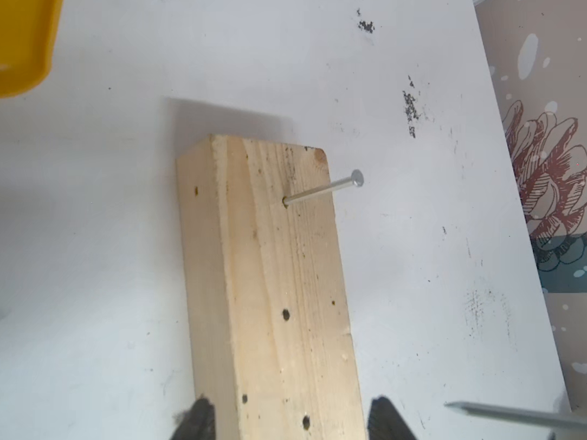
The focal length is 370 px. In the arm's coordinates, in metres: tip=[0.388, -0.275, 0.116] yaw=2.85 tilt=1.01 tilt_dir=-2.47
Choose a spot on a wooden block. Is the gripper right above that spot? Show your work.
Wooden block: pixel (272, 349)
Going straight down, the gripper lands at: (142, 379)
Offset right in the picture ≈ 0.042 m
Offset up in the picture ≈ 0.013 m
Picture right, in the arm's axes = (cos(yaw), sin(yaw)) = (cos(2.85), sin(2.85)) = (-0.958, 0.287)
Picture up, in the arm's axes = (-sin(yaw), cos(yaw)) = (-0.287, -0.958)
Move = offset right × picture right + offset up × picture up = 0.042 × (-0.958, 0.287) + 0.013 × (-0.287, -0.958) = (-0.044, 0.000) m
Target = tip + move = (0.388, -0.275) + (-0.044, 0.000) = (0.344, -0.275) m
Length of the move = √((-0.044)² + 0.000²) = 0.044 m
Lined up (within 0.02 m)? 0.044 ≥ 0.02, so no
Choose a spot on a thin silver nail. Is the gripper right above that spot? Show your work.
Thin silver nail: pixel (287, 200)
Going straight down, the gripper lands at: (142, 379)
Offset right in the picture ≈ 0.049 m
Offset up in the picture ≈ 0.080 m
Picture right, in the arm's axes = (cos(yaw), sin(yaw)) = (cos(2.85), sin(2.85)) = (-0.958, 0.287)
Picture up, in the arm's axes = (-sin(yaw), cos(yaw)) = (-0.287, -0.958)
Move = offset right × picture right + offset up × picture up = 0.049 × (-0.958, 0.287) + 0.080 × (-0.287, -0.958) = (-0.070, -0.063) m
Target = tip + move = (0.388, -0.275) + (-0.070, -0.063) = (0.318, -0.338) m
Length of the move = √((-0.070)² + (-0.063)²) = 0.094 m
Lined up (within 0.02 m)? 0.094 ≥ 0.02, so no
